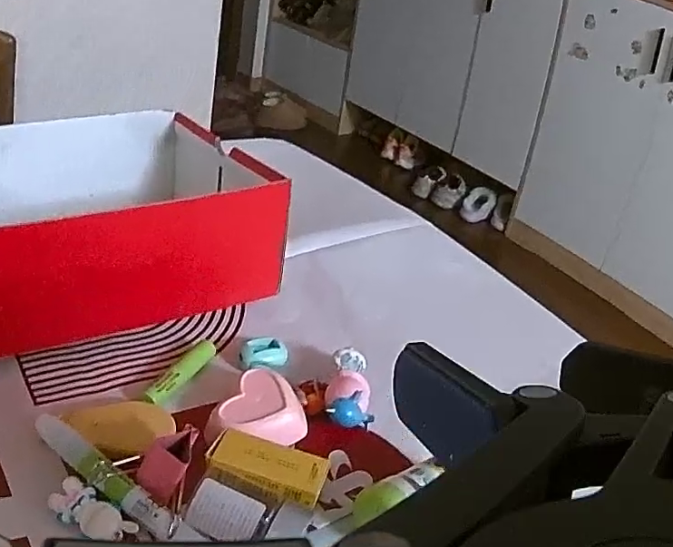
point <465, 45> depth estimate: 2.4m.
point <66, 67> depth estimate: 1.3m.
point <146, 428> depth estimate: 0.4m.
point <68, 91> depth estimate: 1.4m.
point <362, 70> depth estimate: 2.9m.
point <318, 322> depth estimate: 0.6m.
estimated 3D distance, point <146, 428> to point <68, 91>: 1.2m.
